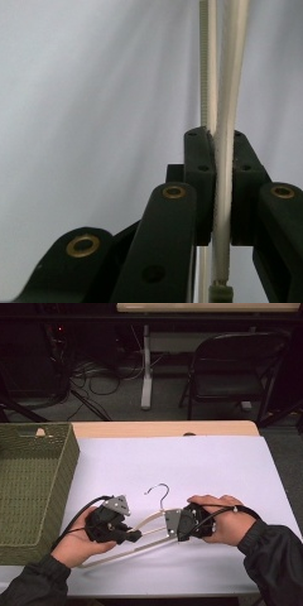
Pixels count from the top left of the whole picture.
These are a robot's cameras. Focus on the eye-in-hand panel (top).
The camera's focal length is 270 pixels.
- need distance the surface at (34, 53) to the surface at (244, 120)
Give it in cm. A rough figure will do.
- 15 centimetres.
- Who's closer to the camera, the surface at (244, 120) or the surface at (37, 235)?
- The surface at (37, 235).
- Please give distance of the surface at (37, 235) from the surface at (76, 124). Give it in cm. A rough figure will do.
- 7 centimetres.
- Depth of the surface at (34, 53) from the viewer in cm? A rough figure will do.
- 19 centimetres.
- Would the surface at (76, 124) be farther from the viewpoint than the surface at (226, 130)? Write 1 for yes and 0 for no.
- 1
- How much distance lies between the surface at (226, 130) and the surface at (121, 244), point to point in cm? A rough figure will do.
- 4 centimetres.
